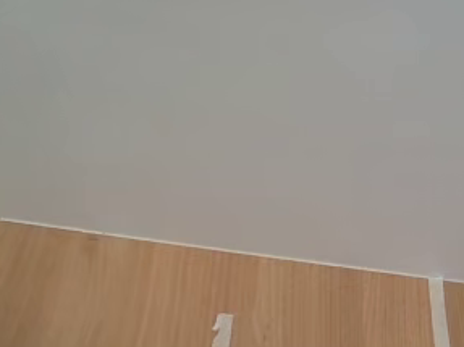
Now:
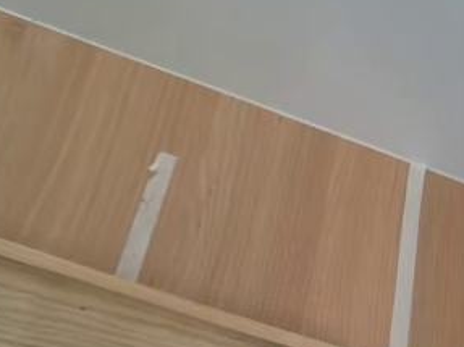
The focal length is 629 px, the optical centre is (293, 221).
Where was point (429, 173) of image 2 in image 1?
[446, 283]
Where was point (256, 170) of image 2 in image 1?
[299, 312]
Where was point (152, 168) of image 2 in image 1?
[215, 328]
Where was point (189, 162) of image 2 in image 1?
[244, 317]
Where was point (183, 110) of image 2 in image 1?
[231, 276]
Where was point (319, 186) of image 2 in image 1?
[354, 314]
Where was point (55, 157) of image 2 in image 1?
[138, 334]
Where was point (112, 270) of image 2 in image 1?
out of view
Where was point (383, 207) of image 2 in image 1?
[413, 320]
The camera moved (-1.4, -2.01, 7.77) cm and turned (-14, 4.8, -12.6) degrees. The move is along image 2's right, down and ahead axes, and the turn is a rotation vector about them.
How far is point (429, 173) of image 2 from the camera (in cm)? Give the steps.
In image 1: (446, 283)
Lens distortion: small
Without the rotation = (446, 283) rotated by (14, -4.8, 12.6) degrees = (391, 156)
Disparity in x = 391 - 429 = -38 px
Pixels from centre = 391 - 293 = 98 px
Depth = (focal length × move right - pixels from centre × move ahead) / disparity = (629 × (-1.4) - 98 × 7.77) / (-38) = (-880.6 - 761.46) / (-38) = -1642.06 / (-38) = 43.2 cm
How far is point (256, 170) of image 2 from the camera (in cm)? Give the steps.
In image 1: (299, 312)
Lens distortion: small
Without the rotation = (299, 312) rotated by (14, -4.8, 12.6) degrees = (243, 152)
Disparity in y = 152 - 170 = -18 px
Pixels from centre = 152 - 221 = -69 px
Depth = (focal length × move down - pixels from centre × move ahead) / disparity = (629 × (-2.01) - (-69) × 7.77) / (-18) = (-1264.29 - (-536.13)) / (-18) = -728.16 / (-18) = 40.5 cm
